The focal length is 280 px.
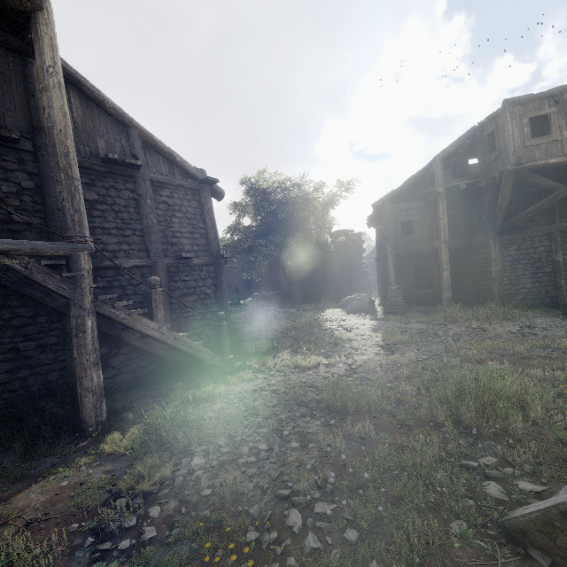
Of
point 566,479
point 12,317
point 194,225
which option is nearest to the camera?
point 566,479

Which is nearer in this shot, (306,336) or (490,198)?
(306,336)

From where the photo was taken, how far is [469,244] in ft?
55.0

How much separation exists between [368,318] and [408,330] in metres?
3.07

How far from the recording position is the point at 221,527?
3109 millimetres

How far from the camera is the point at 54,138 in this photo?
18.7 feet

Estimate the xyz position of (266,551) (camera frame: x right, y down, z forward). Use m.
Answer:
(-0.17, 2.63, 2.78)

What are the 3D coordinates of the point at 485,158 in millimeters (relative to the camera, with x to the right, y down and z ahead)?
(10220, -6329, 14312)

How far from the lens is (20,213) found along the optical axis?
685 centimetres

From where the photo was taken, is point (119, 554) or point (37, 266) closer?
point (119, 554)

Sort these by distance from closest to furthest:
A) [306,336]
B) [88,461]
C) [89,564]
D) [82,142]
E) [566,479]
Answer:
[89,564] → [566,479] → [88,461] → [82,142] → [306,336]

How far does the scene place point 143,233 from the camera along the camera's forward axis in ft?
29.5

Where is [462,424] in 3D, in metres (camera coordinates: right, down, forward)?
(2.87, 2.26, 4.54)

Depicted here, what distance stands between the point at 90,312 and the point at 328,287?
2771 cm

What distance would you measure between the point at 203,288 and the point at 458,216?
15648 mm

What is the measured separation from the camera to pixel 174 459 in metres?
4.39

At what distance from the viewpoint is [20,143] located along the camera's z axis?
22.7ft

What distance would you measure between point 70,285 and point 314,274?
80.9 ft

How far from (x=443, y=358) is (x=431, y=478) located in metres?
5.32

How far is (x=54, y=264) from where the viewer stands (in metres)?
5.40

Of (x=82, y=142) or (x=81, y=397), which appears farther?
(x=82, y=142)

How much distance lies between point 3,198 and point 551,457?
443 inches

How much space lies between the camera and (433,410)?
4.88m
